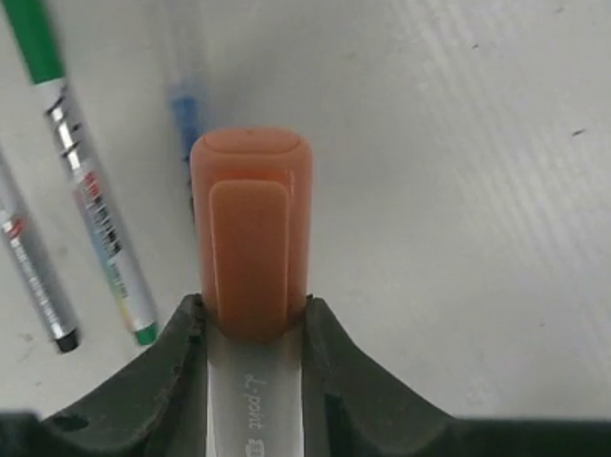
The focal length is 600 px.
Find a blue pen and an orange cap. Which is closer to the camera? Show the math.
Blue pen: at (172, 16), depth ≈ 18.8 cm
Orange cap: at (251, 172), depth ≈ 10.9 cm
Comparison: 10.9 < 18.8
Answer: orange cap
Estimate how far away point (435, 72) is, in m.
0.185
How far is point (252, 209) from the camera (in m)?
0.111
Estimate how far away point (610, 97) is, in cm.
18.1
